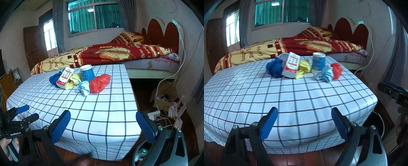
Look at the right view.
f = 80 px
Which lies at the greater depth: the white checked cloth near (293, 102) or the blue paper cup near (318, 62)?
blue paper cup
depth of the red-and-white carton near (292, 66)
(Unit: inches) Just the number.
11.6
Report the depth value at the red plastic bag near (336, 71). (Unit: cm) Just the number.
28.0
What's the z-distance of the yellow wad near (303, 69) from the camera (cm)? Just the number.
31.6
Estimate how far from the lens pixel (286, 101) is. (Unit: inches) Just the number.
8.5
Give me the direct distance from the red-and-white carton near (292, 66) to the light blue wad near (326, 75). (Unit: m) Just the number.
0.135
